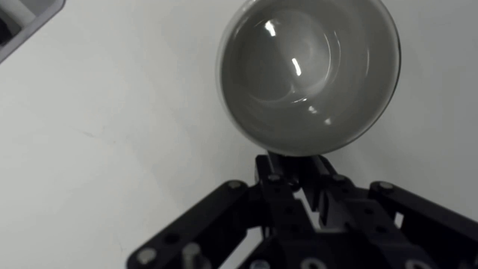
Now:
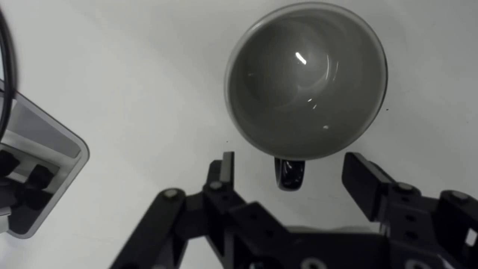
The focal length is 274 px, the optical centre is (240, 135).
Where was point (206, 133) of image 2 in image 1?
[211, 15]
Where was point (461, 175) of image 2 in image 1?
[460, 139]
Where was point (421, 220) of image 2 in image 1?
on the gripper
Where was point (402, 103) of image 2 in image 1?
[431, 40]
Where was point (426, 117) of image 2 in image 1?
[449, 63]
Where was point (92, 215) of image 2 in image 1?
[48, 83]
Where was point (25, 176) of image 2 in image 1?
out of view
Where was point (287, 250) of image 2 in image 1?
on the gripper
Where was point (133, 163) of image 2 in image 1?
[115, 29]
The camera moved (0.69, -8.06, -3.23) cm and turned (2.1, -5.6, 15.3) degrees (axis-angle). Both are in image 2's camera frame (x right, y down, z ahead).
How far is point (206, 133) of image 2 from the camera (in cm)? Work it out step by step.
In image 1: (211, 15)
Lens distortion: small
Corrected for the turn = (211, 15) rotated by (-2.1, 5.6, -15.3) degrees = (209, 36)
Disparity in y = 36 - 133 = -97 px
Pixels from centre = 36 - 135 = -99 px
Depth = (focal length × move down - pixels from centre × move ahead) / disparity = (274 × (-8.06) - (-99) × (-3.23)) / (-97) = (-2208.44 - 319.77) / (-97) = -2528.21 / (-97) = 26.1 cm
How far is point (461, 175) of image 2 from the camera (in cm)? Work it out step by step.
In image 1: (460, 139)
Lens distortion: small
Corrected for the turn = (460, 139) rotated by (-2.1, 5.6, -15.3) degrees = (501, 83)
Disparity in y = 83 - 175 = -92 px
Pixels from centre = 83 - 135 = -52 px
Depth = (focal length × move down - pixels from centre × move ahead) / disparity = (274 × (-8.06) - (-52) × (-3.23)) / (-92) = (-2208.44 - 167.96) / (-92) = -2376.4 / (-92) = 25.8 cm
